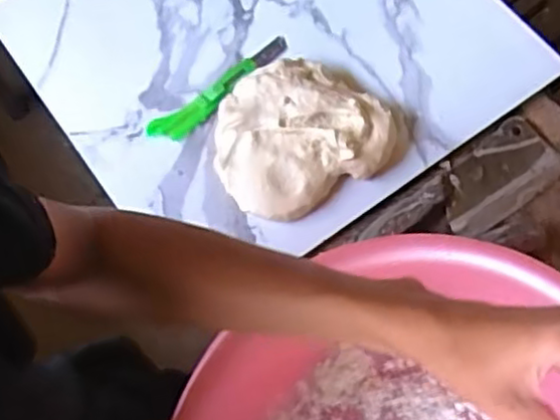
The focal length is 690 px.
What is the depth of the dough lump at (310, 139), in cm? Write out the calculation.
Edges: (212, 138), (409, 138)
True size across the view ≈ 20.2 cm
Apparent size = 409 − 212 = 197 px
Distance = focal length × true size / apparent size = 690 × 20.2 / 197 = 70.8 cm
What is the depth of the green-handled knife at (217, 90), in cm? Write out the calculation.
Edges: (148, 136), (286, 42)
True size across the view ≈ 18.1 cm
Apparent size = √((286 − 148)² + (136 − 42)²) = 167 px
Distance = focal length × true size / apparent size = 690 × 18.1 / 167 = 74.8 cm
